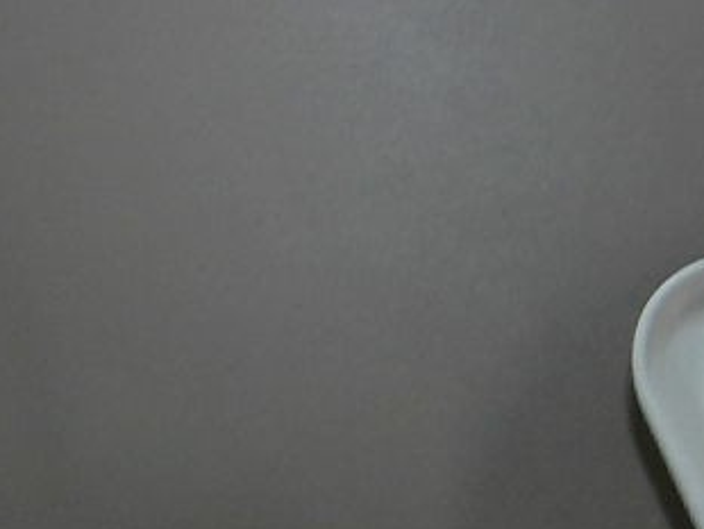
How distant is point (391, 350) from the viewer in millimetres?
313

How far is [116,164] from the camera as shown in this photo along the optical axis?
1.117 feet

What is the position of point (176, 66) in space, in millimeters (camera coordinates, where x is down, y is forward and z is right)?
(-68, 354, -60)

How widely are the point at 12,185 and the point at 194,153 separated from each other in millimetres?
60

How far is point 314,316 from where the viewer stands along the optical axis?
0.32 metres

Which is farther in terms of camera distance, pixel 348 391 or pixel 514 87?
pixel 514 87

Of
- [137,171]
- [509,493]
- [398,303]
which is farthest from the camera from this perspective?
[137,171]

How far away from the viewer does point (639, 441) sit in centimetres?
30.0

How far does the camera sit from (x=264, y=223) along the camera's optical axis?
33.0cm

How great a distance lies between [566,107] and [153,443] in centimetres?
16.7

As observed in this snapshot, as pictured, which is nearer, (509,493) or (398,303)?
(509,493)

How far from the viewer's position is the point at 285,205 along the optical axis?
0.33 meters

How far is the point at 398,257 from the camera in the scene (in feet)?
1.06

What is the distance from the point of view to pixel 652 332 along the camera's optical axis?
11.77 inches

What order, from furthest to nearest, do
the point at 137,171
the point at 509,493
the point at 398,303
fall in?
1. the point at 137,171
2. the point at 398,303
3. the point at 509,493

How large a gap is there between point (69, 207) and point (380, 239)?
0.10m

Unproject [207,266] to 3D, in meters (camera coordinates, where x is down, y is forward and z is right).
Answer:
(0.001, 0.325, -0.045)

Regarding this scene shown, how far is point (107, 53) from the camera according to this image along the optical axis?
35.8 cm

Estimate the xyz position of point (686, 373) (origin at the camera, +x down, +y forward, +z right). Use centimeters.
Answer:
(3.0, 30.3, 9.4)

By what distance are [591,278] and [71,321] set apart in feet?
0.52

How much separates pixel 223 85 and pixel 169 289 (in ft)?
0.24

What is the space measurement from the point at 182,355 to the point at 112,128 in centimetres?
8.4
